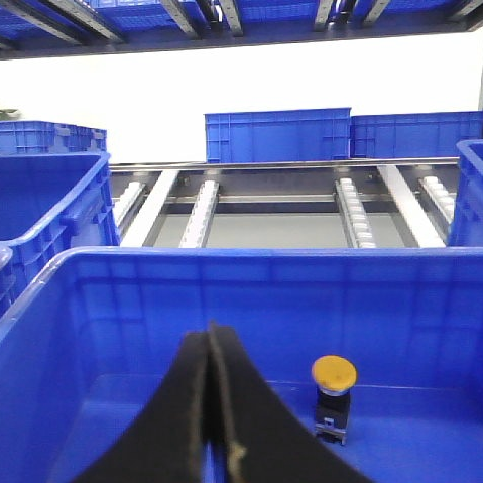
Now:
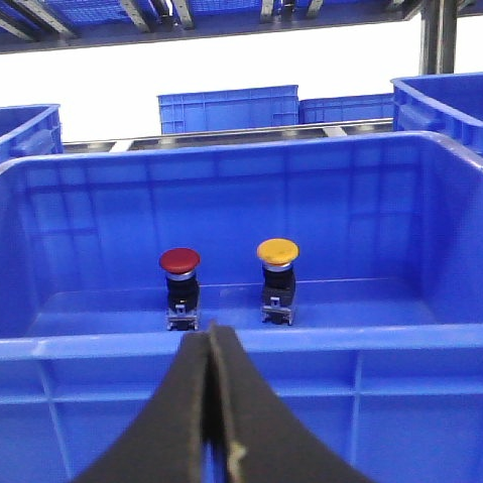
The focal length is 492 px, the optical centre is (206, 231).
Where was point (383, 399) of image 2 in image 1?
out of view
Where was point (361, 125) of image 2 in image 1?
[418, 165]
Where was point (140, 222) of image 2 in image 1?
[189, 316]
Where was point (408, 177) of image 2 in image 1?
[479, 296]
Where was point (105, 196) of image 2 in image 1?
[155, 290]
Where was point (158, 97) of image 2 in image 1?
[205, 115]
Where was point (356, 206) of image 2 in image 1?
[420, 318]
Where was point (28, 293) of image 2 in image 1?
[75, 384]
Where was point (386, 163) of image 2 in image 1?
[456, 280]
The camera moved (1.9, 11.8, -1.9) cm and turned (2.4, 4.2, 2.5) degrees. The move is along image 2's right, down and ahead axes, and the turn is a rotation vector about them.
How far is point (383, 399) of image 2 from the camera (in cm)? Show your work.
Same point in image 1: out of view, so can't triangulate
Estimated depth ≈ 21.7 cm
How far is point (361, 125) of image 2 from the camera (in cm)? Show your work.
Same point in image 1: (418, 165)
Lens distortion: small
With the camera's turn undone = (418, 165) rotated by (-2.4, -4.2, -2.5) degrees = (373, 179)
Parallax in y = 179 − 125 = 54 px
Pixels from centre = 179 − 231 = -52 px
Depth = (focal length × move down − pixels from centre × move ahead) ÷ parallax = (492 × 11.8 − (-52) × (-1.9)) ÷ 54 = (5805.6 − 98.8) ÷ 54 = 5706.8 ÷ 54 = 105.7 cm
